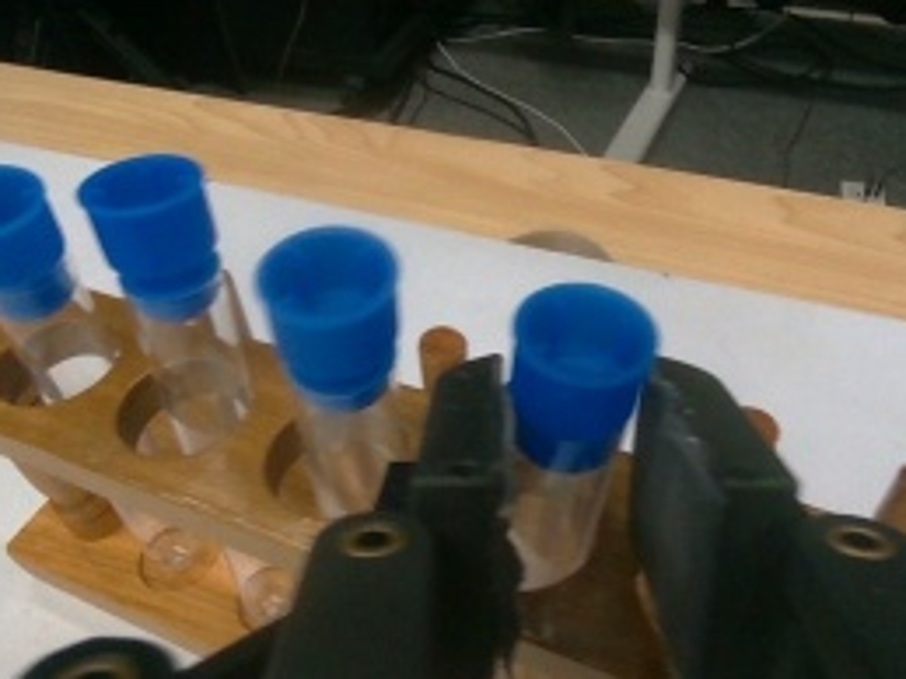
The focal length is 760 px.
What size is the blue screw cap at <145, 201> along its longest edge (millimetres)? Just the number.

23

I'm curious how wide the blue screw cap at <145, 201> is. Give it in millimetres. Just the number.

15

